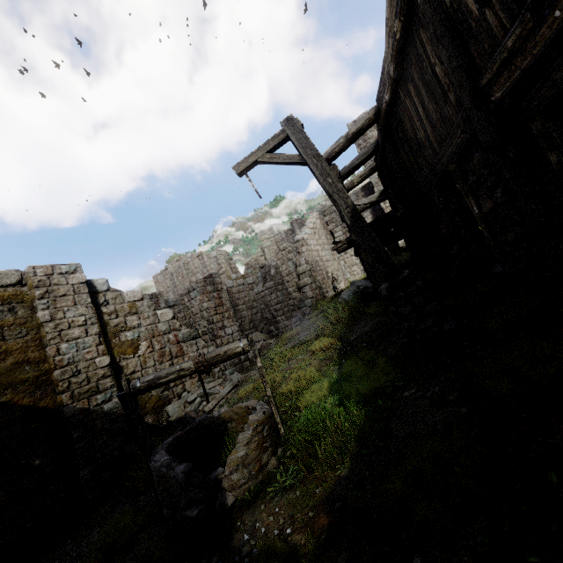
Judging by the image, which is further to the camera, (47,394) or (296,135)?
(47,394)

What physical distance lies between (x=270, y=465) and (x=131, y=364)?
7.06m

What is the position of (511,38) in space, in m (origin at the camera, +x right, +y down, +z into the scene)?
(2.39, -2.53, 2.93)

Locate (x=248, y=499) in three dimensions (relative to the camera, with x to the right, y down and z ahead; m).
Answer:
(-0.43, 2.82, 3.65)

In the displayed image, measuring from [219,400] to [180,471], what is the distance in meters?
5.81

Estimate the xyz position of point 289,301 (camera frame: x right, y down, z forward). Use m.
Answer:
(0.48, 1.14, 16.28)

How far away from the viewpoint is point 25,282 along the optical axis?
795cm

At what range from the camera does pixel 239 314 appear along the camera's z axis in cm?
2036

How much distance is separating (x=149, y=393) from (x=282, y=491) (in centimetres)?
744

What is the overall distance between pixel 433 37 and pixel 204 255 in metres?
25.4

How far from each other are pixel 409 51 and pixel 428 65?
0.89 m

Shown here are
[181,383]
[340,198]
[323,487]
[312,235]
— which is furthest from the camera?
[312,235]

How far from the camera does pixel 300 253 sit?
20.9m

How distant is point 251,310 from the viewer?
2139 centimetres

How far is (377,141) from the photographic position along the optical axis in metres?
10.7

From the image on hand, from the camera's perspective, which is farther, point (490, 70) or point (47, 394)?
point (47, 394)

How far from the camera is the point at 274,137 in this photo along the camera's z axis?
17.7 feet

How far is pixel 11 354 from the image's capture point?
721 cm

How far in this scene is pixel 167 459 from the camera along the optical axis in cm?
398

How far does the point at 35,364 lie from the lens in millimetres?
7477

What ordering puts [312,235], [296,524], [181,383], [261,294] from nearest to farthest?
[296,524] < [181,383] < [261,294] < [312,235]

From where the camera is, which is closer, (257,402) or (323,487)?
(323,487)

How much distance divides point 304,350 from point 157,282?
27584 mm
